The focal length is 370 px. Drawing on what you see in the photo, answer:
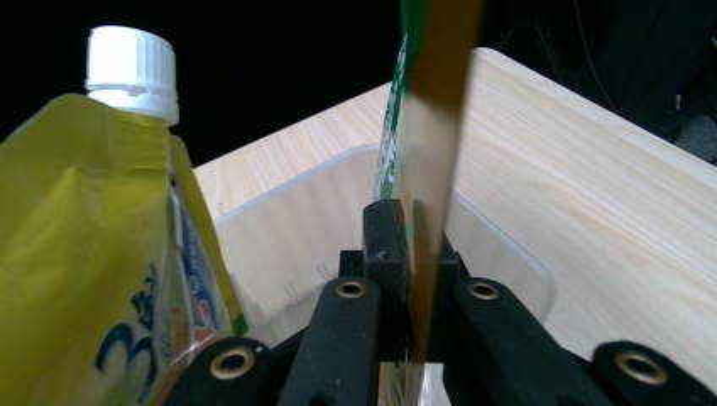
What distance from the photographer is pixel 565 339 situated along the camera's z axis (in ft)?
0.705

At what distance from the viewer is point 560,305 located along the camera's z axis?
229mm

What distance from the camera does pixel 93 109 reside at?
0.077 metres

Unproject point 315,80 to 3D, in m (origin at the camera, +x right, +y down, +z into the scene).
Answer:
(-0.103, -0.296, 0.885)

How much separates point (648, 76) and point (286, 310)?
1.250 metres

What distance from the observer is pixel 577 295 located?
0.231 meters

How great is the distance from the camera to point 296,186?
20.6 cm

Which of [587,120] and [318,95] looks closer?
[587,120]

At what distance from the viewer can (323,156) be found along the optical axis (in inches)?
13.88

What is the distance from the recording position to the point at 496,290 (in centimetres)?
7.1

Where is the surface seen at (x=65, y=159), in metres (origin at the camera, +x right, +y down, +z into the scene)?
(-0.056, -0.008, 0.069)

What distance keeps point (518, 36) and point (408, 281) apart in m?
1.372

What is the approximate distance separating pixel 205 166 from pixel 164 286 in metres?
0.293

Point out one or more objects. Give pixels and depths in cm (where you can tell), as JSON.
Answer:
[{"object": "green packet", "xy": [426, 102]}, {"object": "white cap", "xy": [131, 71], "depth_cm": 9.1}]

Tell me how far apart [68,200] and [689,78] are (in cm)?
142.8

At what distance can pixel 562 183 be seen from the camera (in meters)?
0.289

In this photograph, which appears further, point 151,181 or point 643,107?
point 643,107

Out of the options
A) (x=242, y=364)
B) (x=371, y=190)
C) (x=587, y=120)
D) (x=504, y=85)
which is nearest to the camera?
(x=242, y=364)
